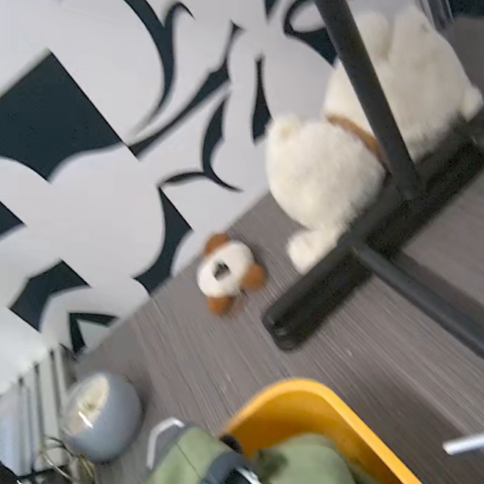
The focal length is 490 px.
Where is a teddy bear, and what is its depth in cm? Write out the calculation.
Position in the image: (230, 273)
Edges: (200, 288), (251, 250)
Apparent size = √((251 − 200)² + (288 − 250)²) = 64 px
Physical size ≈ 7.4 cm
Distance = focal length × physical size / apparent size = 490 × 7.4 / 64 = 56.7 cm
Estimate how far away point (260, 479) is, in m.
0.292
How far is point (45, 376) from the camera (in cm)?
70.3
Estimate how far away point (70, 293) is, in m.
0.717
